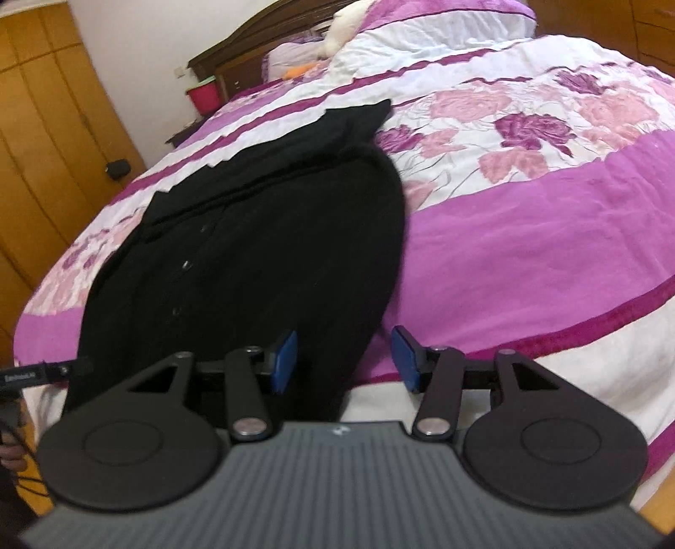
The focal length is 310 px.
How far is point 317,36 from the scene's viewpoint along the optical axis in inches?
67.39

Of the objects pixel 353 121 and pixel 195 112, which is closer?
pixel 353 121

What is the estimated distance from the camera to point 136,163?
2.301 m

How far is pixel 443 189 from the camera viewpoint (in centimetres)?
22.6

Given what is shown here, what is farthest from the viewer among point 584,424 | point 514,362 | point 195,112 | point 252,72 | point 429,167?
point 195,112

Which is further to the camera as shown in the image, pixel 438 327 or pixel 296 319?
pixel 296 319

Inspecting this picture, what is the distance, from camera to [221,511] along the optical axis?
0.034 meters

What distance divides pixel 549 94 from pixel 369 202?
30.6 centimetres

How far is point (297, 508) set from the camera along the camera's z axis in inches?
1.44

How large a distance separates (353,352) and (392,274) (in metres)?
0.058

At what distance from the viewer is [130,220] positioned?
527 mm

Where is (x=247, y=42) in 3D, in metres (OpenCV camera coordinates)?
(-0.681, -1.562, 1.772)

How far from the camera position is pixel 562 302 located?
0.127 meters

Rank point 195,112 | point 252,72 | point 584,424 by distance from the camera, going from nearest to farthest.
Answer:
point 584,424, point 252,72, point 195,112

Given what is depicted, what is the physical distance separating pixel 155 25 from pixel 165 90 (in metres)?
0.601

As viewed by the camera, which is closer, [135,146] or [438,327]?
[438,327]

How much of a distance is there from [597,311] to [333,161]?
27.9 centimetres

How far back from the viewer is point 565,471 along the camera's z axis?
35 mm

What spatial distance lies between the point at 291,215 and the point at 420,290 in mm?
151

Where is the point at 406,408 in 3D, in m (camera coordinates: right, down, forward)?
(0.028, 0.064, 0.123)

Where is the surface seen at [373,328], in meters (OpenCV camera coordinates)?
(0.015, 0.031, 0.144)

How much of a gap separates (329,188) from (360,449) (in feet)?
0.852

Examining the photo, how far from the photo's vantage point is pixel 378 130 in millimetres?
363
